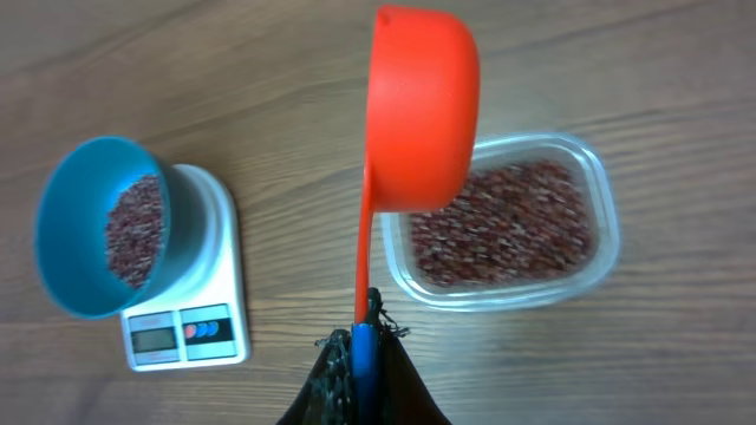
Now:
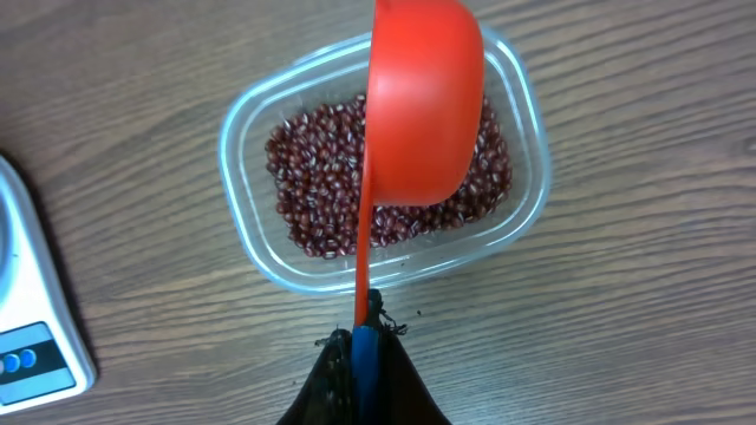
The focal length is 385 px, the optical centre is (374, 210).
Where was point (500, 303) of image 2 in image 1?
[575, 350]
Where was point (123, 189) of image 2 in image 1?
[295, 219]
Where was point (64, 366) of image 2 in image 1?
[232, 339]
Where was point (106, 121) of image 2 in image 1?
[293, 171]
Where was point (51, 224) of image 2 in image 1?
[243, 237]
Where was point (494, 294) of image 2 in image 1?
[571, 341]
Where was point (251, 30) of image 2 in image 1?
hidden
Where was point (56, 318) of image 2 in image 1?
[236, 303]
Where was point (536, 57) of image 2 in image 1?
[619, 157]
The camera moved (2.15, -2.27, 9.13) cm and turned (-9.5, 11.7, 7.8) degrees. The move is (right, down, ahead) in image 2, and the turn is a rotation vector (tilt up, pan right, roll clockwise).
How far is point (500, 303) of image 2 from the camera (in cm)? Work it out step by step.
Same point in image 1: (575, 350)
Lens distortion: small
Corrected for the turn = (575, 350) rotated by (9.5, -11.7, -7.8) degrees = (489, 253)
Shift in y = 253 - 303 = -50 px
Pixels from centre = 253 - 210 = 43 px
Depth = (focal length * move down - pixels from centre * move ahead) / shift = (385 * (-2.27) - 43 * 9.13) / (-50) = (-873.95 - 392.59) / (-50) = -1266.54 / (-50) = 25.3 cm
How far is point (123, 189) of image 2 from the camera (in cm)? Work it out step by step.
Same point in image 1: (295, 219)
Lens distortion: small
Corrected for the turn = (295, 219) rotated by (9.5, -11.7, -7.8) degrees = (205, 170)
Shift in x = 205 - 123 = 82 px
Pixels from centre = 205 - 374 = -169 px
Depth = (focal length * move right - pixels from centre * move ahead) / shift = (385 * 2.15 - (-169) * 9.13) / 82 = (827.75 - (-1542.97)) / 82 = 2370.72 / 82 = 28.9 cm
